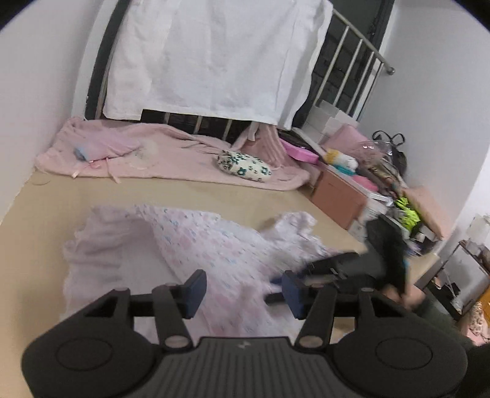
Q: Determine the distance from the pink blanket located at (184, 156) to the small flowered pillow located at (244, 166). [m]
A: 0.189 m
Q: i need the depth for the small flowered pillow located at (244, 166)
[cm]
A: 67.5 cm
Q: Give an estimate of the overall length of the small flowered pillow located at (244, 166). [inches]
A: 7.2 in
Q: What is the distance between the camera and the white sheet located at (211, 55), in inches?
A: 24.9 in
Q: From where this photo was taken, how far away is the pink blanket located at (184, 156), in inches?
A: 26.4 in
